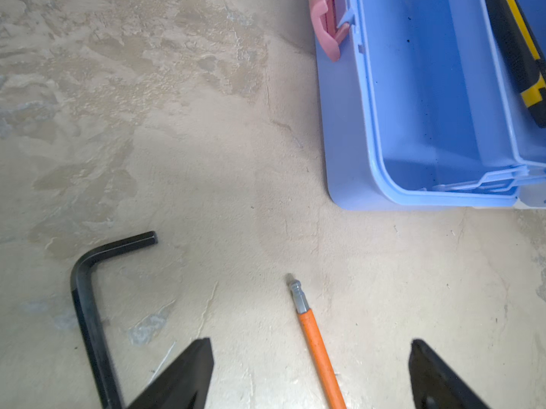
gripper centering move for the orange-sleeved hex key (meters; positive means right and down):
(0.011, 0.083)
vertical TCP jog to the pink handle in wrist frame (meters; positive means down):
-0.103
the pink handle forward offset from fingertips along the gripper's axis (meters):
0.147
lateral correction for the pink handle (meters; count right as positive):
0.019
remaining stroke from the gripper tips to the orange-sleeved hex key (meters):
0.055
